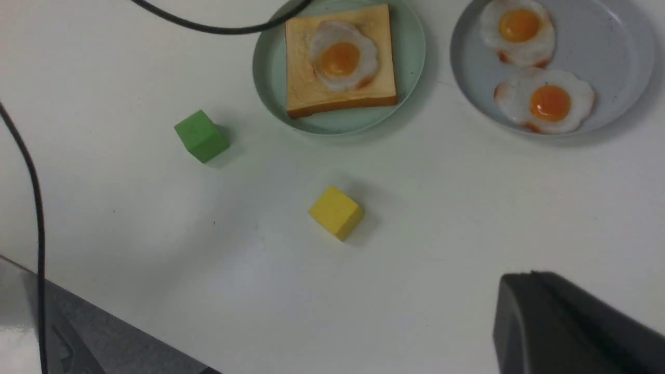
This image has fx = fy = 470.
Query: Would a 1.8 centimeters slot accommodate the yellow block at (335, 211) widthwise? True or false?
Result: false
Query: Along the viewing direction, how far away is the yellow block at (335, 211)?
Result: 43.4 centimeters
